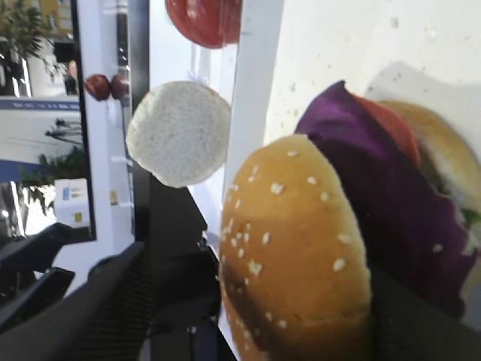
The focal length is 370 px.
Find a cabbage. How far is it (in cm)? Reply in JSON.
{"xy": [415, 237], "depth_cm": 10.8}
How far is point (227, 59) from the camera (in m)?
0.321
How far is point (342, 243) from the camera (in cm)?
8.9
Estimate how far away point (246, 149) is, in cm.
27.3
